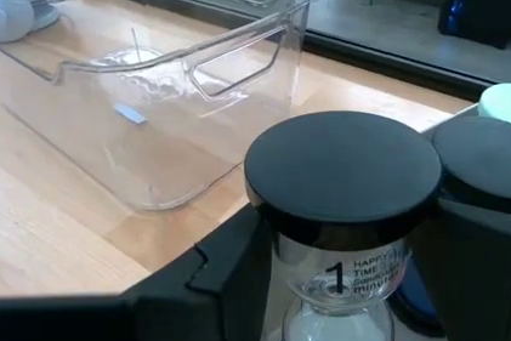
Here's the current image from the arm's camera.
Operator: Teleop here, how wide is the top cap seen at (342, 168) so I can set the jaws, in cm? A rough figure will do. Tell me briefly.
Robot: Approximately 4 centimetres.
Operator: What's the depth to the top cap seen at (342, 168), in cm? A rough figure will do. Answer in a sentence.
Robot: I'd say 9 centimetres.
